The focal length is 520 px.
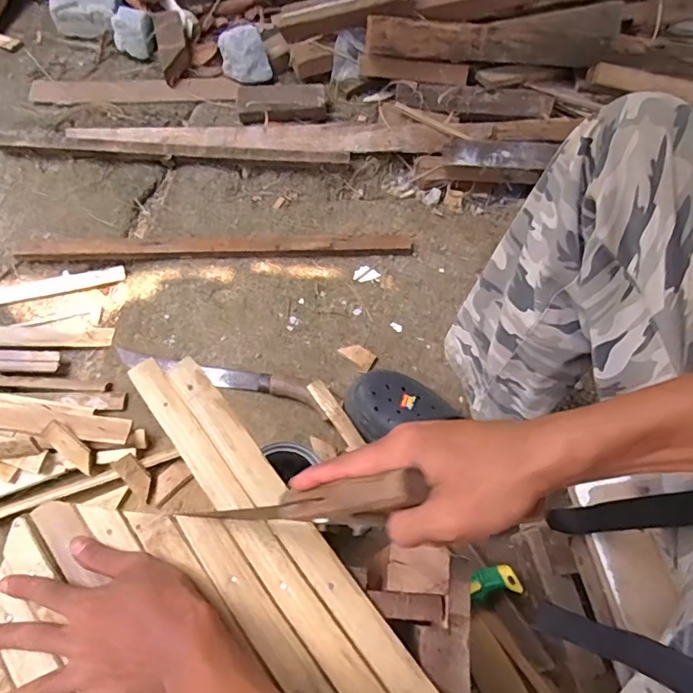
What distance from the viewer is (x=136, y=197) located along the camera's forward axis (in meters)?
0.962

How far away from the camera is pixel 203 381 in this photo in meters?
0.489

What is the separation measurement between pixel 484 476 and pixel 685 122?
35.5 centimetres

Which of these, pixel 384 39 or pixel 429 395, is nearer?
pixel 429 395

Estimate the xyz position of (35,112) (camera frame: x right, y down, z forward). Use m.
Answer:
(-0.613, -0.461, 1.029)

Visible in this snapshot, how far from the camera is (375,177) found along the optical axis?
40.09 inches

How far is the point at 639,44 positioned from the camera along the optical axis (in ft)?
3.428

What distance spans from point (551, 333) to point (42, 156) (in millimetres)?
961

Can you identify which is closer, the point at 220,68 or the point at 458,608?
the point at 458,608

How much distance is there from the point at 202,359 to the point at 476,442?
0.608 meters

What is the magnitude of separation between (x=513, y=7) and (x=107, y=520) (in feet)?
3.851

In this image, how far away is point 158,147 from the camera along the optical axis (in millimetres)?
958

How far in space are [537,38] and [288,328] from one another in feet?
2.484

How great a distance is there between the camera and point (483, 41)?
1.000 meters

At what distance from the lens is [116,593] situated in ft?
1.244

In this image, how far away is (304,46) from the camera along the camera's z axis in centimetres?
103.3

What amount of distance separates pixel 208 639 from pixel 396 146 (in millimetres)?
895

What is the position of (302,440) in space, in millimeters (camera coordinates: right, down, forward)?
(-64, 138, 765)

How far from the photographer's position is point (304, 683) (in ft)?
1.285

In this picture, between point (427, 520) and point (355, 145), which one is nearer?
point (427, 520)

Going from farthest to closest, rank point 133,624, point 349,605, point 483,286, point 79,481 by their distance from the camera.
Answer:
point 79,481, point 483,286, point 349,605, point 133,624

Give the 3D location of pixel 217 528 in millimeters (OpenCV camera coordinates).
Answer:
(-108, 153, 439)

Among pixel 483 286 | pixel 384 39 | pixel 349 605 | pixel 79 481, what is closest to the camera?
pixel 349 605
